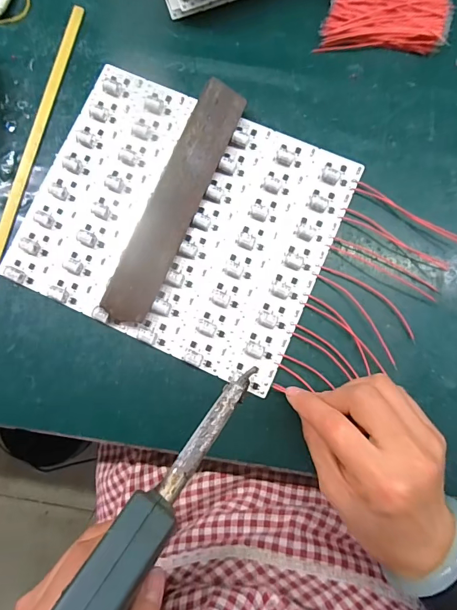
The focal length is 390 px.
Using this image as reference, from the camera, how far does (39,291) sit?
0.310 m

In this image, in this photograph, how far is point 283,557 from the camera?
31.0cm

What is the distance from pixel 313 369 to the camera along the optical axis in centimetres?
30.4

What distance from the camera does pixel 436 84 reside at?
33.4 cm

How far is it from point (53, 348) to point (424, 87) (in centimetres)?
37.8

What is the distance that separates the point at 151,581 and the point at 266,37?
0.421 meters

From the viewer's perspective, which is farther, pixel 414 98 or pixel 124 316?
pixel 414 98

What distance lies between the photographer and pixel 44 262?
12.35 inches

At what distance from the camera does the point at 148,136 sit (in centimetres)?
32.3

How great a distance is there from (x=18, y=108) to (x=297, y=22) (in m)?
0.257

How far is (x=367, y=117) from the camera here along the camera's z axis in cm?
33.1

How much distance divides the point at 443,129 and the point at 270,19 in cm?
17.7

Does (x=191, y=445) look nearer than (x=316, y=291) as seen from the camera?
Yes

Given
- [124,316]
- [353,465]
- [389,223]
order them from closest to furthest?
1. [353,465]
2. [124,316]
3. [389,223]

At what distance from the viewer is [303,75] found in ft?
1.090

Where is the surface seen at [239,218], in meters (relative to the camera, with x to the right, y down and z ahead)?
(0.008, -0.071, 0.318)

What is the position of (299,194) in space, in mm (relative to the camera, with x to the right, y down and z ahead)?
(57, -90, 320)

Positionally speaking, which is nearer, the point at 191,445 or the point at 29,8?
the point at 191,445

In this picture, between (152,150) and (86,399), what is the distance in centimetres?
21.2

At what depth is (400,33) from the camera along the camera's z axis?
327 millimetres

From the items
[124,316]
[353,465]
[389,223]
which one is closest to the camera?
[353,465]

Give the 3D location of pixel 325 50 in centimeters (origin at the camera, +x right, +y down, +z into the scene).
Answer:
(8.3, -21.9, 33.3)

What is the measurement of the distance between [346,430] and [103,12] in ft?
1.311
